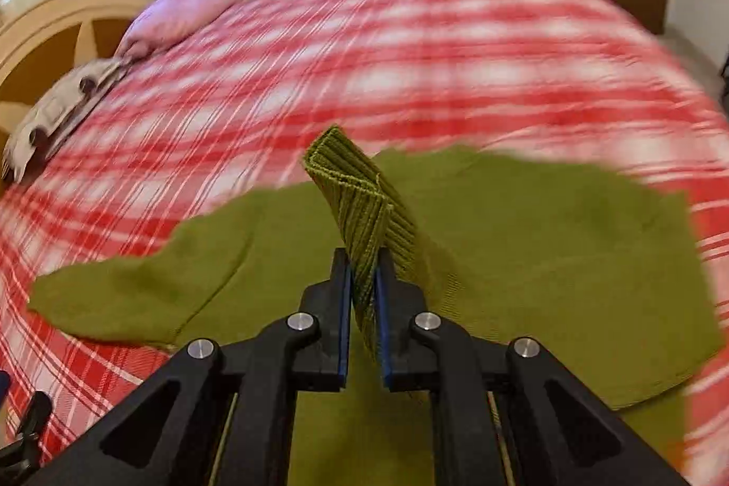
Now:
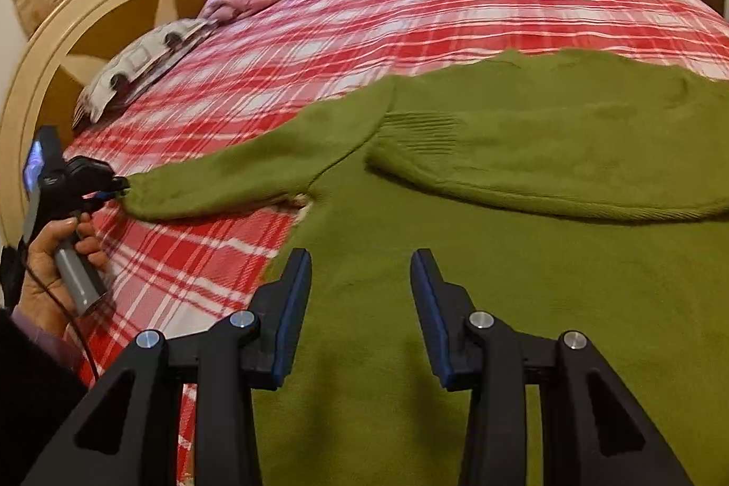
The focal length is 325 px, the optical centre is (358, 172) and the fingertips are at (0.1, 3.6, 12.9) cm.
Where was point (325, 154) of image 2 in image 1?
[188, 299]
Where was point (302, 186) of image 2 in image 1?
[169, 337]
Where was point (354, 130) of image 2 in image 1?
[214, 269]
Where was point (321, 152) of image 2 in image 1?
[185, 295]
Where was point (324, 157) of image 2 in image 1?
[187, 303]
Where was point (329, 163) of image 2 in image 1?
[189, 313]
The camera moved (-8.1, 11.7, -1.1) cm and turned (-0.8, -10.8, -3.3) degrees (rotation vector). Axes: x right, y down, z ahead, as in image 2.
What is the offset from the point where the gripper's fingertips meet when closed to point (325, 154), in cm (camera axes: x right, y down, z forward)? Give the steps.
Match in image 1: (188, 299)
Lens distortion: too large to triangulate
Estimated depth ≈ 27.5 cm
Right of the camera = (x - centre x) · depth / focal length = (325 - 358) · 27.5 / 325 = -2.8 cm
Down from the camera = (y - centre y) · depth / focal length = (154 - 172) · 27.5 / 325 = -1.5 cm
Offset = (right, down, depth) - fingertips = (-2.8, -1.5, 27.5) - (0.1, 3.6, 12.9) = (-2.9, -5.1, 14.6) cm
Would closing now pinch that exact spot? no
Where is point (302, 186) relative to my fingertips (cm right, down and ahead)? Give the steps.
Match in image 1: (169, 337)
Lens distortion: too large to triangulate
Estimated depth ≈ 25.5 cm
Right of the camera = (x - centre x) · depth / focal length = (302 - 358) · 25.5 / 325 = -4.4 cm
Down from the camera = (y - centre y) · depth / focal length = (186 - 172) · 25.5 / 325 = 1.1 cm
Offset = (right, down, depth) - fingertips = (-4.4, 1.1, 25.5) - (0.1, 3.6, 12.9) = (-4.5, -2.5, 12.6) cm
Would closing now pinch that exact spot? no
